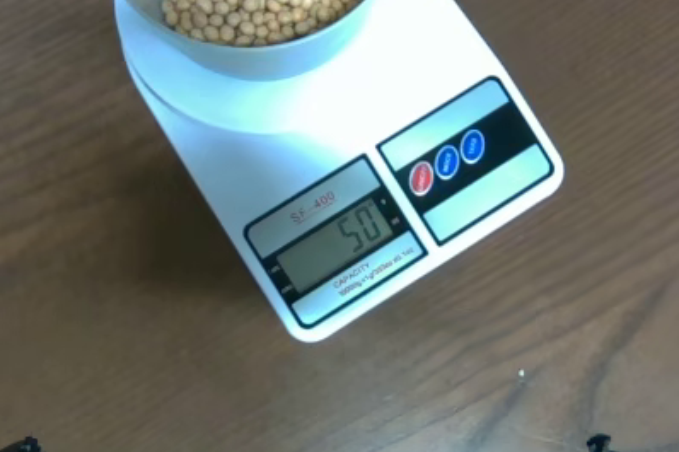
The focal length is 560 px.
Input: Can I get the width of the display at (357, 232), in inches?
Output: 0.8 inches.
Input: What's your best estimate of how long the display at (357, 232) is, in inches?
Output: 2.0 inches.
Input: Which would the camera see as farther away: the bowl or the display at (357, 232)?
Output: The display.
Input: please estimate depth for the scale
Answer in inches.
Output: 10.1 inches.
